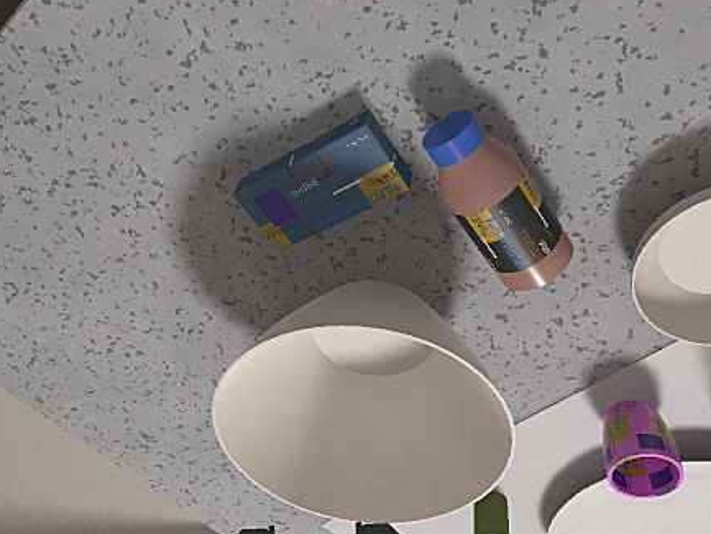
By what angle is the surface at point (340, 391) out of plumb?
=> 30°
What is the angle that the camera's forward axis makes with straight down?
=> 39°
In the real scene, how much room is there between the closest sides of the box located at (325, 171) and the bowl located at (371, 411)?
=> 3.6 cm
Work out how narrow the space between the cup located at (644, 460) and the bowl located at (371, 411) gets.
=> 9.1 cm
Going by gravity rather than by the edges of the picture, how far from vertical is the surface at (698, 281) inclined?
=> 90°
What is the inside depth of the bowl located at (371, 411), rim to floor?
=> 9.0 cm
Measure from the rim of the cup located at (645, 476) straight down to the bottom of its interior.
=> 4.8 cm
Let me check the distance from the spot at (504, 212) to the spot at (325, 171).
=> 10.1 cm
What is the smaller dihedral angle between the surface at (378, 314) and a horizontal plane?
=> 69°
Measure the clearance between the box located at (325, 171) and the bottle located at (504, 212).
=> 1.6 cm
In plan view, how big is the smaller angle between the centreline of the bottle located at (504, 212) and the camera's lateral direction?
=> 55°
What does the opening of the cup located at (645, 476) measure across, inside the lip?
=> 4.2 cm
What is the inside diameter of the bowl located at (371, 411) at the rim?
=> 17.4 cm
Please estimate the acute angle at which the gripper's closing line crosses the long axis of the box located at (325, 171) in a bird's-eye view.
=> 34°
